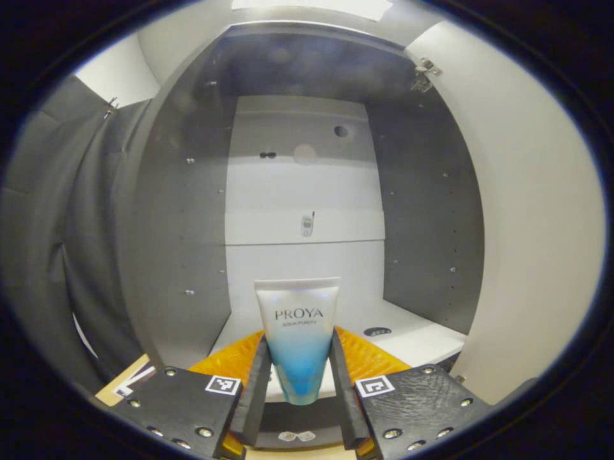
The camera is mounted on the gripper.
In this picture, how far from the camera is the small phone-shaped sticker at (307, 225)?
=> roughly 46.6 centimeters
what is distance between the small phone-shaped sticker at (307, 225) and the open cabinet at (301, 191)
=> roughly 9.1 centimeters
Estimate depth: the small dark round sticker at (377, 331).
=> roughly 29.3 centimeters
